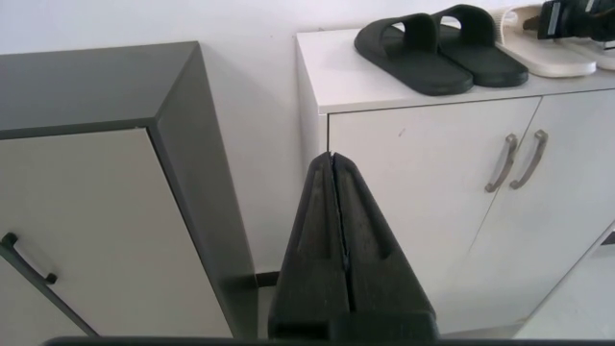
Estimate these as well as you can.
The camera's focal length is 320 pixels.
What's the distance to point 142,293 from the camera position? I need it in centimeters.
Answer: about 48.8 cm
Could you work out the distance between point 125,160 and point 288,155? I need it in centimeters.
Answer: about 36.4 cm
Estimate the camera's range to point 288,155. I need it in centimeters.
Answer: about 65.9 cm
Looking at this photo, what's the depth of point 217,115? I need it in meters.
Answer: about 0.582 m
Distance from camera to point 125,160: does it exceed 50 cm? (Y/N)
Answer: N
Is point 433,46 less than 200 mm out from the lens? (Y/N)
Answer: N
